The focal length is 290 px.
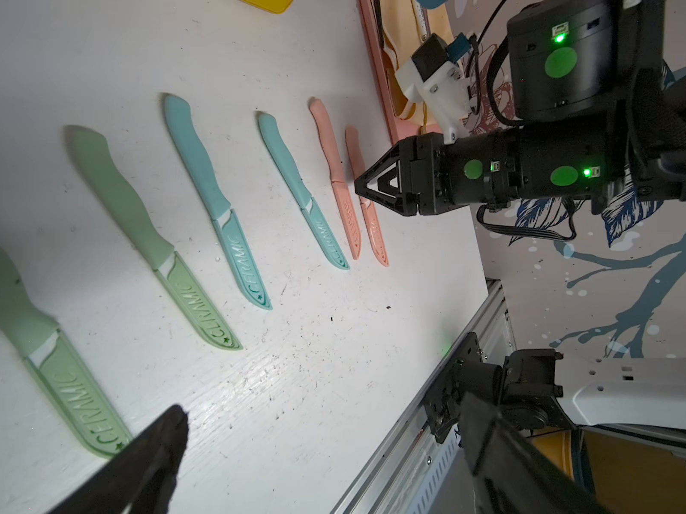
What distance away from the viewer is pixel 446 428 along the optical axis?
428mm

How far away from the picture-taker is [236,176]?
0.242 m

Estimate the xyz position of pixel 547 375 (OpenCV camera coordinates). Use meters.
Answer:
(0.263, 0.143, 0.393)

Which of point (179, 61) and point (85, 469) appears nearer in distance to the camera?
point (85, 469)

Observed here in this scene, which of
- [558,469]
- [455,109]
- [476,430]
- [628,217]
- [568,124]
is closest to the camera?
[558,469]

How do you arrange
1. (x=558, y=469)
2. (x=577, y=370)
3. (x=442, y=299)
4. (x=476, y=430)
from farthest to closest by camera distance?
(x=442, y=299), (x=577, y=370), (x=476, y=430), (x=558, y=469)

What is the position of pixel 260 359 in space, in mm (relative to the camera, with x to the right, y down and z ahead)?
(-71, 82, 244)

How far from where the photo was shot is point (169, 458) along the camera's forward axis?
0.273 ft

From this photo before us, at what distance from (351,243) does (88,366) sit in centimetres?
25.0

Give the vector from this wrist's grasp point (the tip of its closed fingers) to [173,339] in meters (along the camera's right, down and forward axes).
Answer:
(-0.114, 0.006, 0.101)

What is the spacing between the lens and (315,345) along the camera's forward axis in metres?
0.288

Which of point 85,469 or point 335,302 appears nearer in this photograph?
point 85,469

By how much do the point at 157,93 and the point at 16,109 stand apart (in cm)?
7.9

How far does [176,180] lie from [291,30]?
0.688 ft

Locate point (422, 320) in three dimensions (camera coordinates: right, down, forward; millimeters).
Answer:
(117, 88, 441)

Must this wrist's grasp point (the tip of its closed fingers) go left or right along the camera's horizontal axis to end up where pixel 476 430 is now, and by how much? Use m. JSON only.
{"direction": "right", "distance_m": 0.046}

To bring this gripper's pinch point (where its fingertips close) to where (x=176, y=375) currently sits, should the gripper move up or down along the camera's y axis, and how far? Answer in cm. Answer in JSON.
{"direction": "down", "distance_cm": 2.8}

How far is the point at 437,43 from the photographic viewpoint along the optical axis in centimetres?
25.0

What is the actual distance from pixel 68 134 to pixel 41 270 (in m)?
0.078

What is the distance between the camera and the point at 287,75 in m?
0.293

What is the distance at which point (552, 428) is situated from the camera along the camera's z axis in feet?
1.238

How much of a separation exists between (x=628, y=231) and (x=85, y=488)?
766 millimetres

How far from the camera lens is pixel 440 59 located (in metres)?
0.252

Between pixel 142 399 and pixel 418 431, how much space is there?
348 millimetres

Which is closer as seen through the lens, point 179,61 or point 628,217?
point 179,61

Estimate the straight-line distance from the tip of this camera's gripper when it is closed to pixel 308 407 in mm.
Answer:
200

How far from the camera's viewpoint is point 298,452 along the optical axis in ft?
0.861
